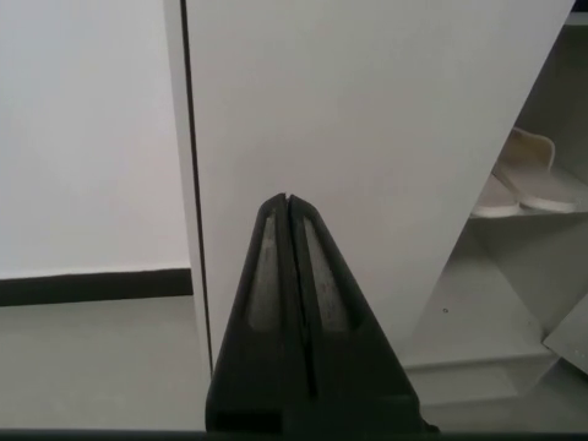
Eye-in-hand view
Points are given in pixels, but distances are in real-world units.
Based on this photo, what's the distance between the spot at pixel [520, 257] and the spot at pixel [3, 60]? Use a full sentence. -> The segment joining the spot at pixel [520, 257] and the spot at pixel [3, 60] has a length of 76.1 centimetres.
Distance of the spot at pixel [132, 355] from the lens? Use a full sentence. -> The spot at pixel [132, 355] has a depth from the camera of 64.0 centimetres.
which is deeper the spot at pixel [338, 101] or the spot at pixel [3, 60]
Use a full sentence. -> Between the spot at pixel [338, 101] and the spot at pixel [3, 60], the one lying at greater depth is the spot at pixel [3, 60].
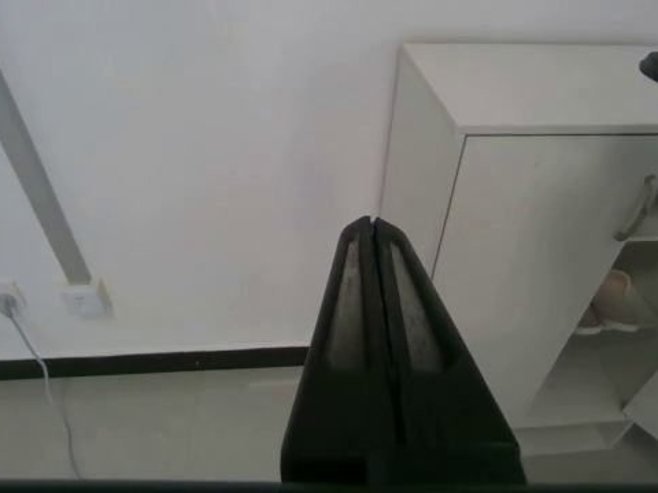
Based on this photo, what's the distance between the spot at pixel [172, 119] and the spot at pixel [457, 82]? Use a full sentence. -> The segment joining the spot at pixel [172, 119] and the spot at pixel [457, 82] has a length of 41.6 centimetres.
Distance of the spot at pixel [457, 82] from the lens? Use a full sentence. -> The spot at pixel [457, 82] has a depth from the camera of 49.7 centimetres.
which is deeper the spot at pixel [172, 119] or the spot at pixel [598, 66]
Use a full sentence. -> Between the spot at pixel [172, 119] and the spot at pixel [598, 66], the one lying at greater depth is the spot at pixel [172, 119].
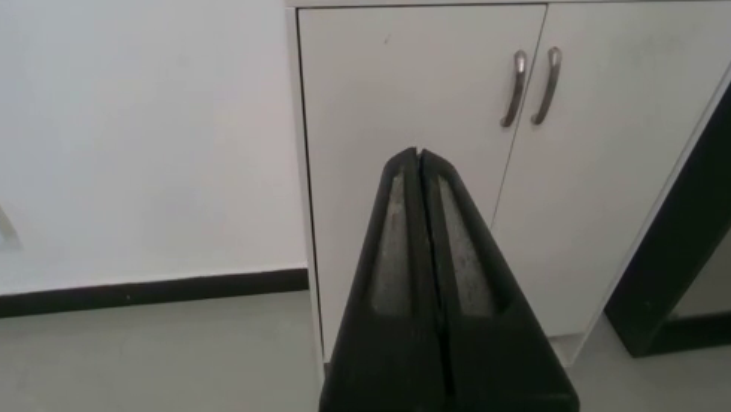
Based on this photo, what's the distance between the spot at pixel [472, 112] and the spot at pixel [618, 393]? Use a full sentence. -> The segment joining the spot at pixel [472, 112] and the spot at pixel [618, 393] has a length of 75.7 centimetres.
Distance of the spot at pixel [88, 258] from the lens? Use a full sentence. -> The spot at pixel [88, 258] has a depth from the camera of 97.1 centimetres.
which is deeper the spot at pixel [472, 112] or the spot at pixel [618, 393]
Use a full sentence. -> Between the spot at pixel [472, 112] and the spot at pixel [618, 393], the one lying at greater depth is the spot at pixel [618, 393].
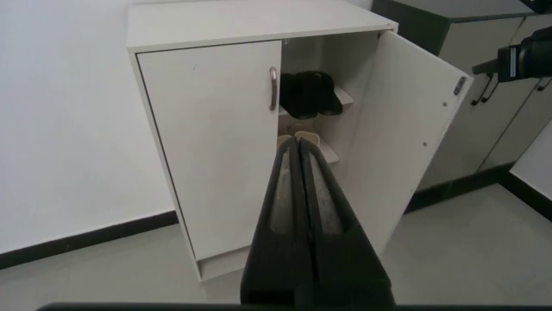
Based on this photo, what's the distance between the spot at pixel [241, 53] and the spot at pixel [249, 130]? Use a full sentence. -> The segment joining the spot at pixel [241, 53] and the spot at pixel [249, 130] has a length of 15.9 centimetres.
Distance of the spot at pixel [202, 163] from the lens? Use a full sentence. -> The spot at pixel [202, 163] has a depth from the camera of 58.2 centimetres.
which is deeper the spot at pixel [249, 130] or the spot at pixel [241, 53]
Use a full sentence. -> Between the spot at pixel [249, 130] and the spot at pixel [241, 53], the one lying at greater depth is the spot at pixel [249, 130].
